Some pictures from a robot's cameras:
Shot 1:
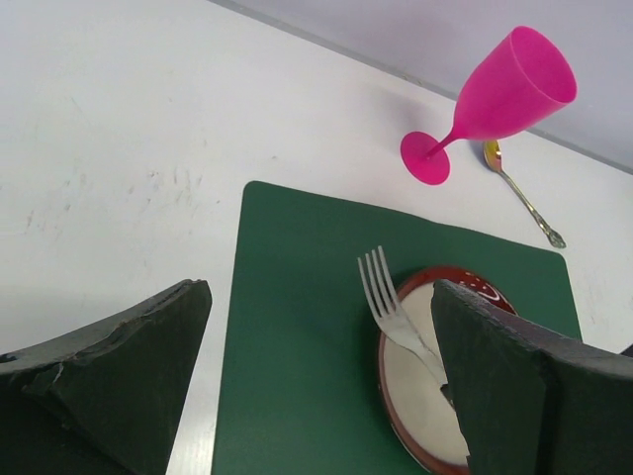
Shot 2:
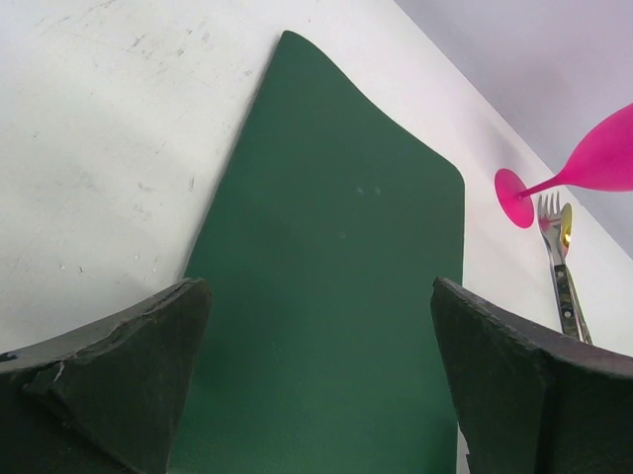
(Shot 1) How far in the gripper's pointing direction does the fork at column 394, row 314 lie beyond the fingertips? 1.7 inches forward.
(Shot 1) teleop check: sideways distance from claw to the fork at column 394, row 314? Around 2.0 inches right.
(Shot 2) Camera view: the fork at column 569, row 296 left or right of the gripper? Right, as far as I can tell.
